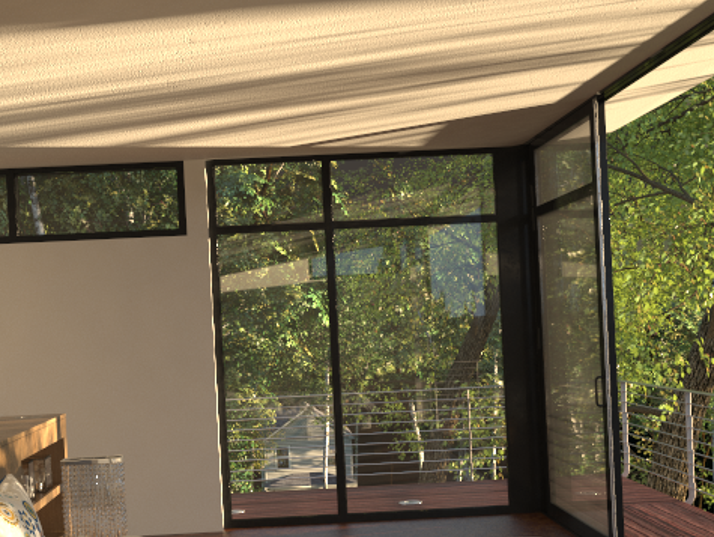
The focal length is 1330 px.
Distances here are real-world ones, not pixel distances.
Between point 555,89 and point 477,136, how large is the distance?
55.6 inches

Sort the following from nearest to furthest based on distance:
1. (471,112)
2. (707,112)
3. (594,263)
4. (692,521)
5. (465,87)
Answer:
(465,87), (471,112), (594,263), (692,521), (707,112)

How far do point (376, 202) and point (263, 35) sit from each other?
5.10m

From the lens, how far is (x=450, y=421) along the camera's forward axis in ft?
29.5

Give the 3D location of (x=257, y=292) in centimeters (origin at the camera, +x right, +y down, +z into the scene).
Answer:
(-67, 16, 893)

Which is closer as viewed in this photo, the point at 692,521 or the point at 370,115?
the point at 370,115

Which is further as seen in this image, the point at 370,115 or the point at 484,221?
the point at 484,221

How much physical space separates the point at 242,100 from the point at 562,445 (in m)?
4.10

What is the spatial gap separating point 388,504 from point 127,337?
2.09 meters

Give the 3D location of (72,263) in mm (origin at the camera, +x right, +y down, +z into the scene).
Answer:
(-1881, -29, 8753)

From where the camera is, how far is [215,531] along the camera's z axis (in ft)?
28.7

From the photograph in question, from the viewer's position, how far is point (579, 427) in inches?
308

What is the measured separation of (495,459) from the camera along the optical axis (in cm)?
900

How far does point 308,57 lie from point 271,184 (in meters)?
4.56

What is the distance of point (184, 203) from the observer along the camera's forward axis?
29.2 ft

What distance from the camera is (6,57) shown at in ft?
11.6

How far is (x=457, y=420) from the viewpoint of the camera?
8994 mm

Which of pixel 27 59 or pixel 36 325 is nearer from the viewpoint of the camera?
pixel 27 59

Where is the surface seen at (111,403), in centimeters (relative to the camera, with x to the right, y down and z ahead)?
(-163, 90, 873)

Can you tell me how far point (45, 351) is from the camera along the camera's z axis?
871 cm

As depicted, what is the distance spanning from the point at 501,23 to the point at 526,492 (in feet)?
16.6

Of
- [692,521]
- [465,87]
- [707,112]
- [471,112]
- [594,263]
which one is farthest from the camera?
[707,112]

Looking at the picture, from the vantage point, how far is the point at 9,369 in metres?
8.69
